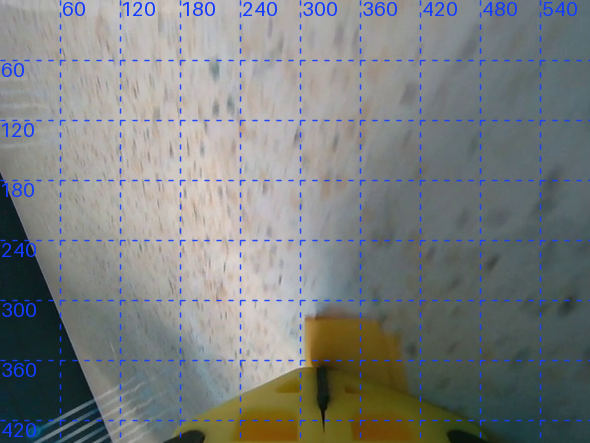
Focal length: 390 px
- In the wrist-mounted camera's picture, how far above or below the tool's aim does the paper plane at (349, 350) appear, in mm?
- up by 14 mm
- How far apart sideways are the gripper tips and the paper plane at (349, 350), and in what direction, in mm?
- right by 5 mm
